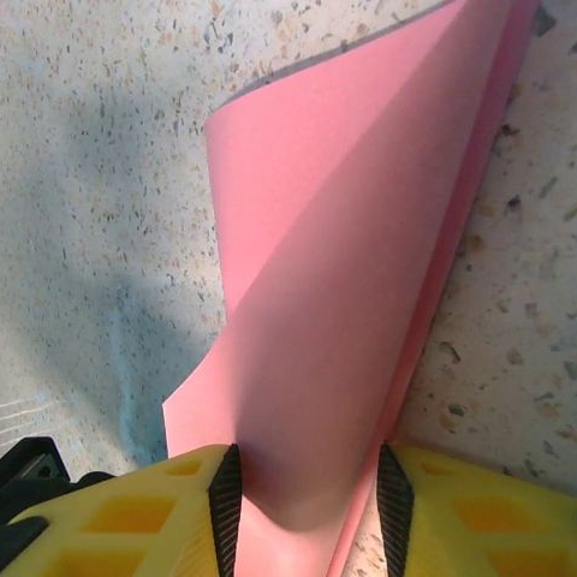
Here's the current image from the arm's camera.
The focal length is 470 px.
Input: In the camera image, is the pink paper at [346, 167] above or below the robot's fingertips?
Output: above
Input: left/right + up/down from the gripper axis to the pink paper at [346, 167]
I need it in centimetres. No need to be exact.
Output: right: 1 centimetre and up: 5 centimetres
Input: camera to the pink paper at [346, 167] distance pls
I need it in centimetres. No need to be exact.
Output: roughly 9 centimetres
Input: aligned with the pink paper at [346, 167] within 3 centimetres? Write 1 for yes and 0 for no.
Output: 0
